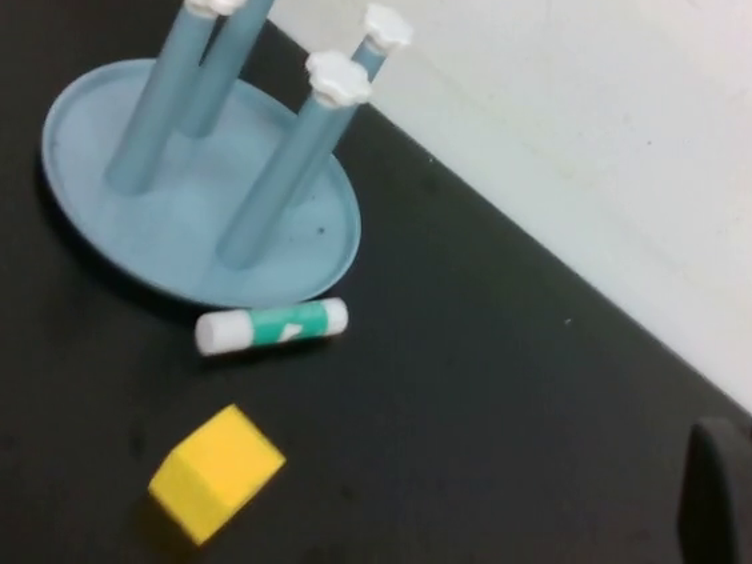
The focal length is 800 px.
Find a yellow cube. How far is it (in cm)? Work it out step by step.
Location: (211, 474)
Edge pixels: (184, 441), (243, 503)
Apparent size = √((243 − 184)² + (503 − 441)²) = 86 px
True size ≈ 3.0 cm
Distance = focal length × true size / apparent size = 800 × 3.0 / 86 = 27.9 cm
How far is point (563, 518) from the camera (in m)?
0.398
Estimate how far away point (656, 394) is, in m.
0.498
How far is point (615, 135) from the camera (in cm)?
47.5
